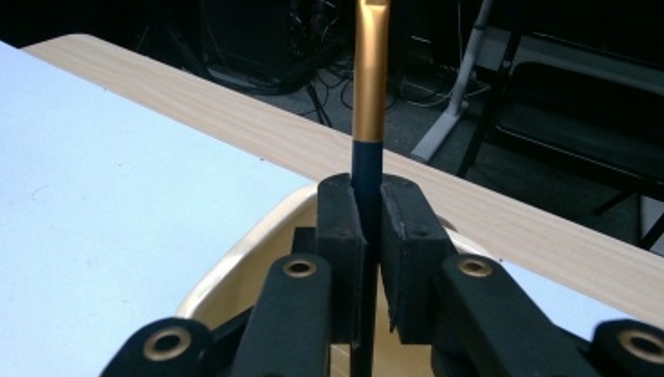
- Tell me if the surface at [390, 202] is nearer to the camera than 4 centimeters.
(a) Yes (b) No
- b
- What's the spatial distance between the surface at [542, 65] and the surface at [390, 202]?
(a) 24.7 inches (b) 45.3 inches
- b
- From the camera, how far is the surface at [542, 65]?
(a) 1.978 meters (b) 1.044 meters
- b
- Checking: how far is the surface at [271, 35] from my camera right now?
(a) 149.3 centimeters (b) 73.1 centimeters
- a
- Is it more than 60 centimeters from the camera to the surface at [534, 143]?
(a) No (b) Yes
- b
